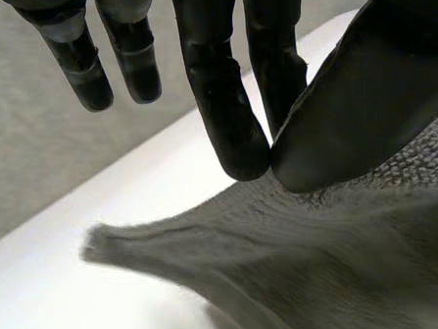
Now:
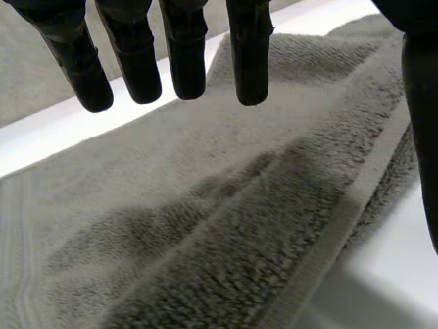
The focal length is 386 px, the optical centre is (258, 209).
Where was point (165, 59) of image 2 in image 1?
[172, 128]
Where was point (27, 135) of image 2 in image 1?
[69, 226]
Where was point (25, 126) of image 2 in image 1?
[58, 215]
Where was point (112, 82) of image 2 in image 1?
[127, 157]
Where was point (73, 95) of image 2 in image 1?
[92, 176]
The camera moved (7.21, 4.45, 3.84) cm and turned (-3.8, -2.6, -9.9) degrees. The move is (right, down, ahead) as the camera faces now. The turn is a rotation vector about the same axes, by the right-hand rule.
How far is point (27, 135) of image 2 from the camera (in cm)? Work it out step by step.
Match in image 1: (69, 226)
Lens distortion: small
Without the rotation = (69, 226) rotated by (3.8, 2.6, 9.9) degrees = (92, 170)
Disparity in x = 92 - 27 = 65 px
Pixels from centre = 92 - 258 = -166 px
Depth = (focal length * move right - pixels from centre * move ahead) / disparity = (386 * 7.21 - (-166) * 3.84) / 65 = (2783.06 - (-637.44)) / 65 = 3420.5 / 65 = 52.6 cm
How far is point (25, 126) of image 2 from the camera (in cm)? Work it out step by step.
Match in image 1: (58, 215)
Lens distortion: small
Without the rotation = (58, 215) rotated by (3.8, 2.6, 9.9) degrees = (83, 157)
Disparity in x = 83 - 25 = 58 px
Pixels from centre = 83 - 258 = -175 px
Depth = (focal length * move right - pixels from centre * move ahead) / disparity = (386 * 7.21 - (-175) * 3.84) / 58 = (2783.06 - (-672)) / 58 = 3455.06 / 58 = 59.6 cm
